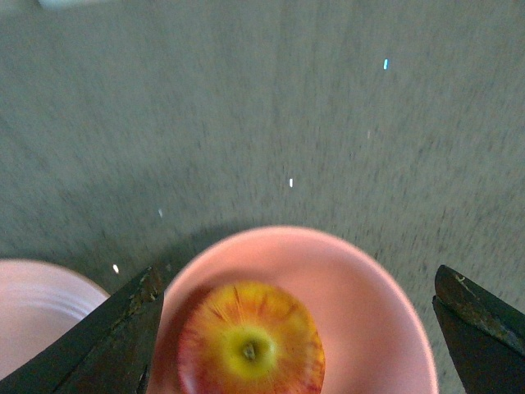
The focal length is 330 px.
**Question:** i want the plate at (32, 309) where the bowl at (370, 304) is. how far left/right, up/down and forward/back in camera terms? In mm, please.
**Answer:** 193 mm to the right, 10 mm up and 21 mm back.

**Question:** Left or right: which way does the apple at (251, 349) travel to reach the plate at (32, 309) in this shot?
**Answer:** Left.

